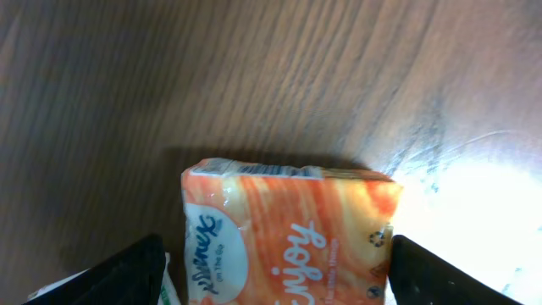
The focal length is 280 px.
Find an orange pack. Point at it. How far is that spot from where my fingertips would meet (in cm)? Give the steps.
Where the fingertips would meet: pixel (270, 250), depth ≈ 9.5 cm
Orange pack: pixel (289, 228), depth ≈ 8.9 cm
Ahead = object depth - fingertip depth = 8.9 - 9.5 = -0.6 cm
Right of the fingertips ≈ 0.6 cm
Down from the fingertips ≈ -0.9 cm
Total distance = √(ahead² + right² + down²) = √((-0.6)² + 0.6² + (-0.9)²) = 1.2 cm
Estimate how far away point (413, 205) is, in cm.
11.5
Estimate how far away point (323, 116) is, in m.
0.116
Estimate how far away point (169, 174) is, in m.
0.121
